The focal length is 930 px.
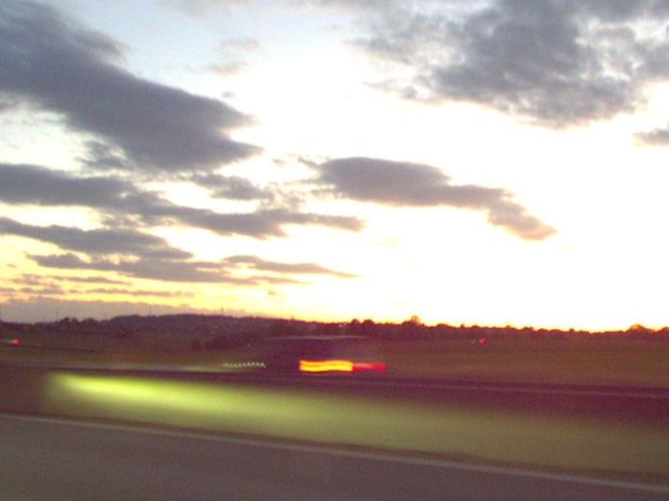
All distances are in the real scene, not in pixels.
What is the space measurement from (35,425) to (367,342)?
15480mm

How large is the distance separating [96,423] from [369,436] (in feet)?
20.7

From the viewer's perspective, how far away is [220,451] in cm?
1190

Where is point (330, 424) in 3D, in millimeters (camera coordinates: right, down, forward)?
(-39, 2280, 12403)

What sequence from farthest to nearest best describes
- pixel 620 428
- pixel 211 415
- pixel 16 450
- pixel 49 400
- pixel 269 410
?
1. pixel 49 400
2. pixel 211 415
3. pixel 269 410
4. pixel 16 450
5. pixel 620 428

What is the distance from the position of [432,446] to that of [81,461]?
164 inches

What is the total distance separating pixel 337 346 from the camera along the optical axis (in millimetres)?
31317

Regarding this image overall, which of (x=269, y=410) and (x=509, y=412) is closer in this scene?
(x=509, y=412)

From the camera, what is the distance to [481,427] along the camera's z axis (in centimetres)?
1071

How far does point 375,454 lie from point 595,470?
2829 mm

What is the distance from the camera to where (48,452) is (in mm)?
12150

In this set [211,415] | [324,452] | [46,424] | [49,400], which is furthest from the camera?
[49,400]

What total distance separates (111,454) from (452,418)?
4305 millimetres

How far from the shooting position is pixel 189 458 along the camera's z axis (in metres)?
11.2

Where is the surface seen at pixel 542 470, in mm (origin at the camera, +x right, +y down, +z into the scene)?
(2259, 2315, 9796)

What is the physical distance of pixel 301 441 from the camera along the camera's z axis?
495 inches

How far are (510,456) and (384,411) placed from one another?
6.90 feet

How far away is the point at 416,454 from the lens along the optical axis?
1107cm

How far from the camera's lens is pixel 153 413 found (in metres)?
15.3

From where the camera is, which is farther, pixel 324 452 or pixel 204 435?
pixel 204 435

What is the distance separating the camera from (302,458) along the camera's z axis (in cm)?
1096

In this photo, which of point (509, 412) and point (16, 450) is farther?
point (16, 450)

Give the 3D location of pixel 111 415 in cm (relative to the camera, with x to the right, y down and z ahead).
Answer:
(-380, 275, 1602)
